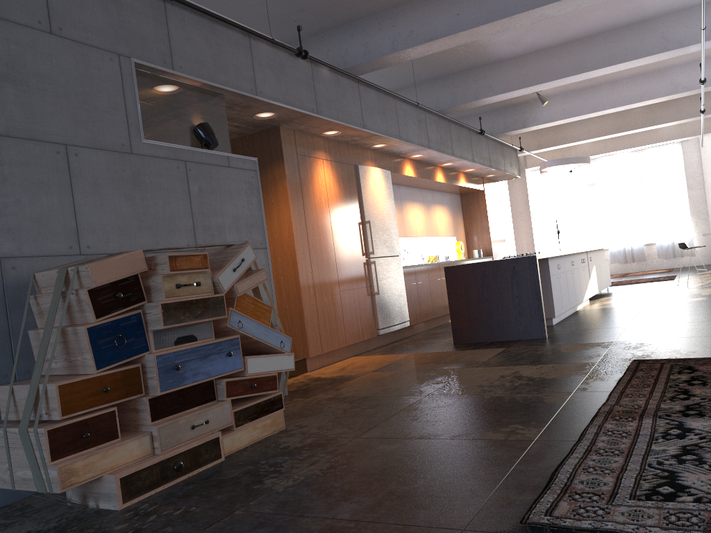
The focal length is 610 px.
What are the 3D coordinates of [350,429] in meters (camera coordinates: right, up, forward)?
(-0.20, -0.97, 3.96)

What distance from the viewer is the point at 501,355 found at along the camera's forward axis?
620cm

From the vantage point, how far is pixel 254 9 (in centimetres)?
661

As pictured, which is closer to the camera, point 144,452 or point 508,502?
point 508,502

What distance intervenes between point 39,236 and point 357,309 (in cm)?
451

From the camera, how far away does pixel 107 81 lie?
13.7ft

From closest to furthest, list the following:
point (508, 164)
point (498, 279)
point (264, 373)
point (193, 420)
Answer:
point (193, 420)
point (264, 373)
point (498, 279)
point (508, 164)

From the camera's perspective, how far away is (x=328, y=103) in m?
6.72

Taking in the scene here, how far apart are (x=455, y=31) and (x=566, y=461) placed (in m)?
5.28

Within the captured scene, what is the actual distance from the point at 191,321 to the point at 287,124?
3679 mm

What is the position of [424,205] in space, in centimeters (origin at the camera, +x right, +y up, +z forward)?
(79, 139, 1141)

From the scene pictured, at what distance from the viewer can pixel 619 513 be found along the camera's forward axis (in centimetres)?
217

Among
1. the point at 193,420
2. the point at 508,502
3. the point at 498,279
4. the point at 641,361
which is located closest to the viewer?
the point at 508,502

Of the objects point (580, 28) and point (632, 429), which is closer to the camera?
point (632, 429)

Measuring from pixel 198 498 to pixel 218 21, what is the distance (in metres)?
4.01

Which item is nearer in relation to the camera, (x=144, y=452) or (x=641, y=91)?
(x=144, y=452)

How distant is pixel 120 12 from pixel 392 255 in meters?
5.00

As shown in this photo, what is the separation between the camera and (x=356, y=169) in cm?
812

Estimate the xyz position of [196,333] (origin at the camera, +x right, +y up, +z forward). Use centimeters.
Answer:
(-111, -32, 370)

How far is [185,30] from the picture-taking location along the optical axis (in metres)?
4.88

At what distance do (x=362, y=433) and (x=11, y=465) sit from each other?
188cm

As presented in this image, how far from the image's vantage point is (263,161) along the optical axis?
683 cm

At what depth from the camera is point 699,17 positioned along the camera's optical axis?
813 centimetres
